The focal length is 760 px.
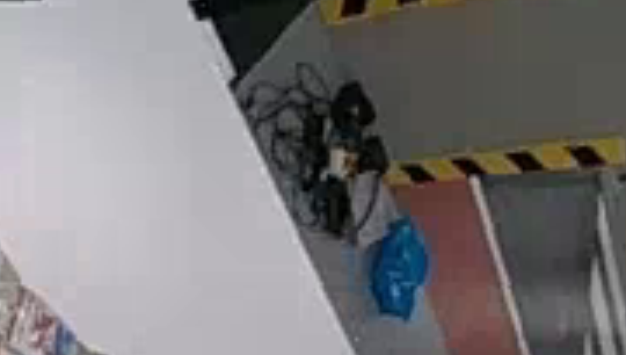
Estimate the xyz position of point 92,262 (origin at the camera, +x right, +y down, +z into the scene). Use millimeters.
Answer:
(-134, 52, 460)

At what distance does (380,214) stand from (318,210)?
339 mm

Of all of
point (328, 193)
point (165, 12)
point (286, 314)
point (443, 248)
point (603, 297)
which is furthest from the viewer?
point (603, 297)

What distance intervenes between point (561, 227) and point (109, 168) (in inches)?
212.21

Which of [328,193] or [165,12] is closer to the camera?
[165,12]

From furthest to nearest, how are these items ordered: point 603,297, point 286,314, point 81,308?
1. point 603,297
2. point 286,314
3. point 81,308

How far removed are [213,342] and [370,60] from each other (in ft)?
6.370

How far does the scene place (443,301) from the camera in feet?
10.217

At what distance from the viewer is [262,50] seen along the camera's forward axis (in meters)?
2.045

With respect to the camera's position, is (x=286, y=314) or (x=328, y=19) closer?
(x=286, y=314)

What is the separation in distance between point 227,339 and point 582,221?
607.6 centimetres

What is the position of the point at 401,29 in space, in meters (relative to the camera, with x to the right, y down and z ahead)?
(0.272, -0.452, 2.328)

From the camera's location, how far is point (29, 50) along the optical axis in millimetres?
421

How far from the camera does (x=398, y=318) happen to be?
8.741 ft

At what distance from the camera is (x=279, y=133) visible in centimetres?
207.0

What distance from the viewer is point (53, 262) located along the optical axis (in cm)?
43.7

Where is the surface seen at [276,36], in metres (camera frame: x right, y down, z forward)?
(-0.101, -0.390, 2.113)

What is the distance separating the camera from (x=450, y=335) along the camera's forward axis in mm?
3129

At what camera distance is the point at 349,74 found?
2462mm

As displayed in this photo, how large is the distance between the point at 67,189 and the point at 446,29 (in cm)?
196.2

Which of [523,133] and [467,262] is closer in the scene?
[523,133]

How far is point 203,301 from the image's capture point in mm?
540

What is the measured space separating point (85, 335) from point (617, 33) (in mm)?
1964
